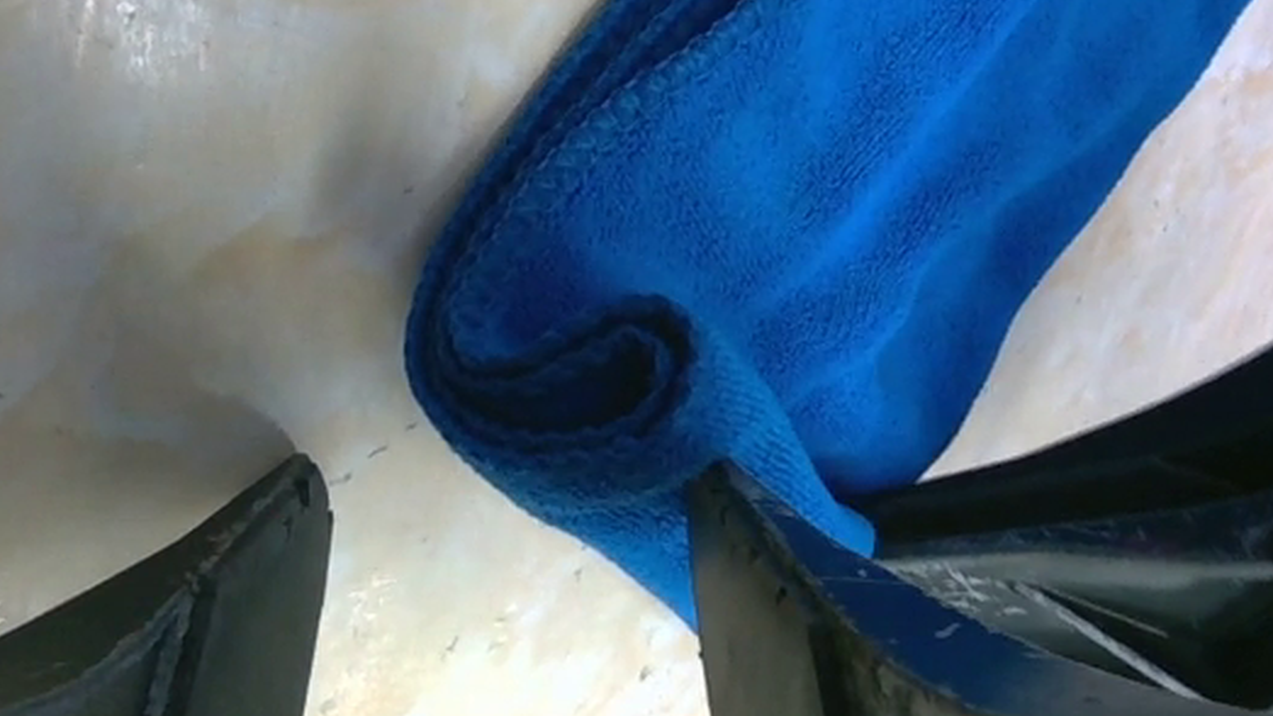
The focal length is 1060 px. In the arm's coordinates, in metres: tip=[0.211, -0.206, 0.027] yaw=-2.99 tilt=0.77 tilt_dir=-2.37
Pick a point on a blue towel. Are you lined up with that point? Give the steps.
Blue towel: at (831, 125)
Where the gripper would land if it went straight down: (502, 479)
Offset right in the picture ≈ 0.076 m
Offset up in the picture ≈ 0.038 m
Picture right, in the arm's axes = (cos(yaw), sin(yaw)) = (cos(-2.99), sin(-2.99)) = (-0.989, -0.151)
Picture up, in the arm's axes = (-sin(yaw), cos(yaw)) = (0.151, -0.989)
Move = offset right × picture right + offset up × picture up = 0.076 × (-0.989, -0.151) + 0.038 × (0.151, -0.989) = (-0.069, -0.049) m
Goal = tip + move = (0.211, -0.206) + (-0.069, -0.049) = (0.142, -0.255) m
Distance to move = √((-0.069)² + (-0.049)²) = 0.085 m
Lined up (within 0.02 m)? 0.085 ≥ 0.02, so no
